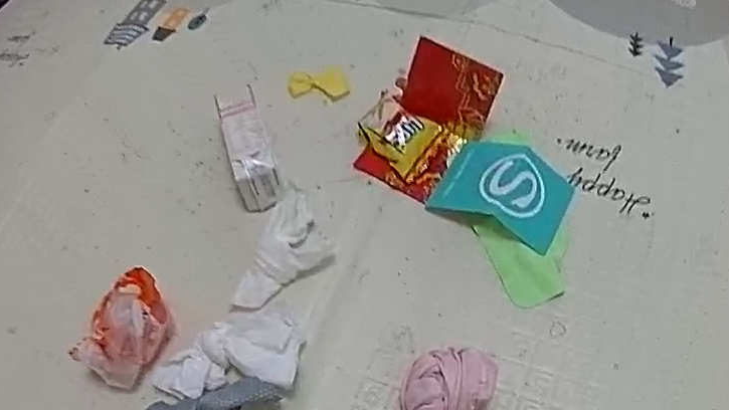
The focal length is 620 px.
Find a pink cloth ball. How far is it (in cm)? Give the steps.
Position in the image: (448, 389)
Endpoints: (401, 385), (493, 397)
Size in pixels = √((493 - 401)² + (397 - 385)²) = 93 px
Actual size ≈ 6.7 cm
Depth = focal length × actual size / size in pixels = 620 × 6.7 / 93 = 44.7 cm
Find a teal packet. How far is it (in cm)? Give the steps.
Position in the image: (500, 193)
Endpoints: (450, 165), (566, 213)
Size in pixels = √((566 - 450)² + (213 - 165)²) = 126 px
Actual size ≈ 11.5 cm
Depth = focal length × actual size / size in pixels = 620 × 11.5 / 126 = 56.6 cm
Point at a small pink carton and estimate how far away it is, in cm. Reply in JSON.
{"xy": [247, 148], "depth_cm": 53.1}
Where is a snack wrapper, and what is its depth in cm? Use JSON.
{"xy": [404, 138], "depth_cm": 55.2}
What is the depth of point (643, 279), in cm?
51.8
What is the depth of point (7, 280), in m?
0.530
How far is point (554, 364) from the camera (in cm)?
48.7
